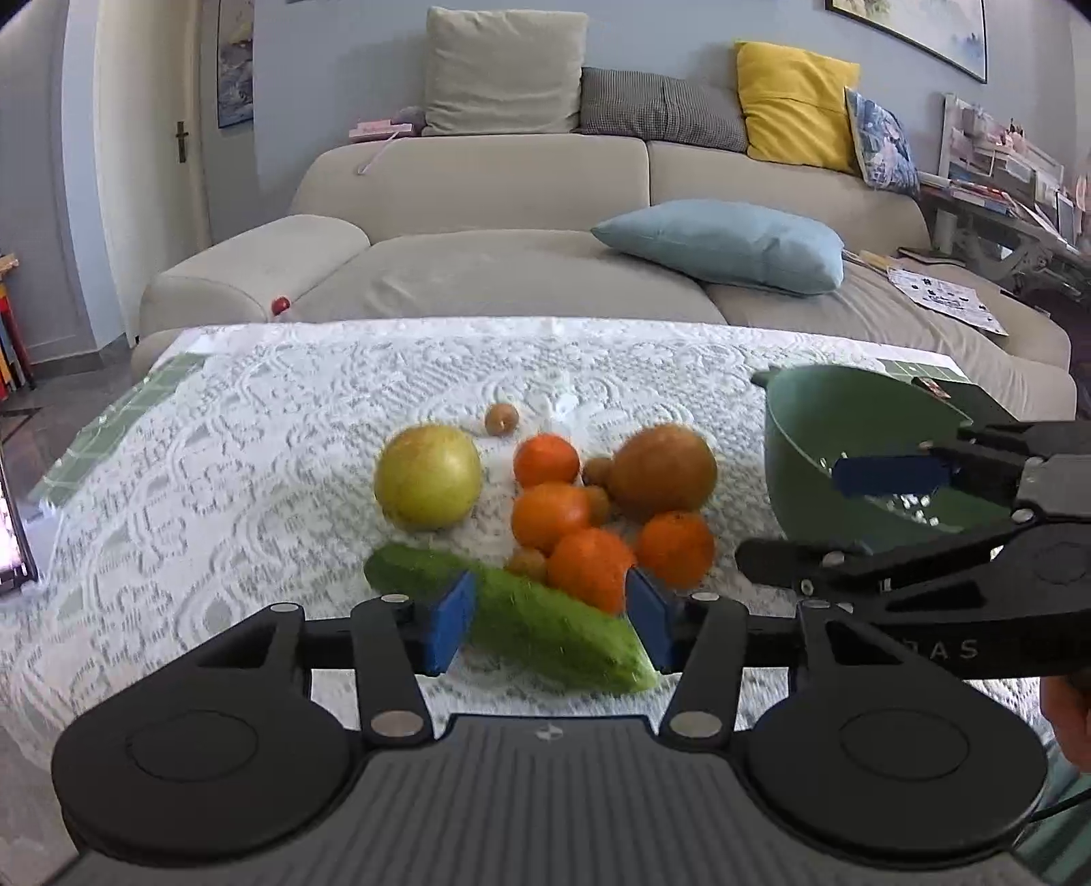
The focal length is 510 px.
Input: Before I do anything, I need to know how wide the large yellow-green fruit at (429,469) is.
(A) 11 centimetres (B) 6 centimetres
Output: B
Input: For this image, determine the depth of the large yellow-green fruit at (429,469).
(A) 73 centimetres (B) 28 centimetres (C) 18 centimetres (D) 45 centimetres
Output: B
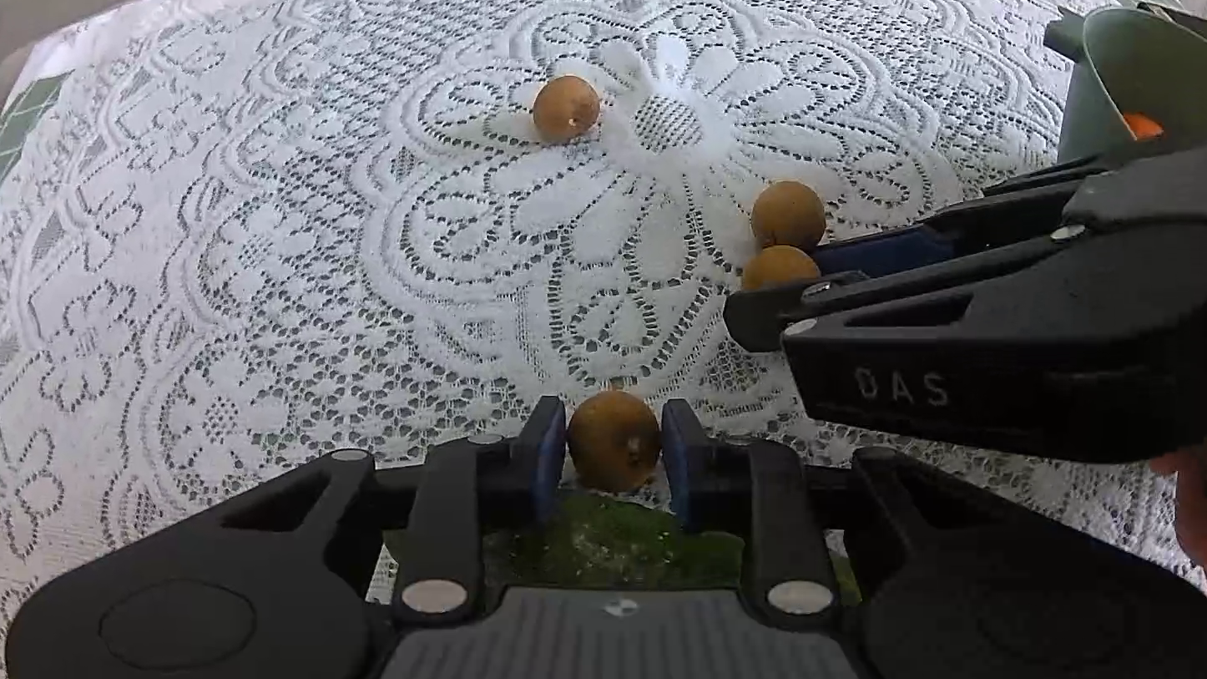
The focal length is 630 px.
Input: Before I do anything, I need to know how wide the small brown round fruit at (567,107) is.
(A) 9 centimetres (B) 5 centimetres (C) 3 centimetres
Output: C
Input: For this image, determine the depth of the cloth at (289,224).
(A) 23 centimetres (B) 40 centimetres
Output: A
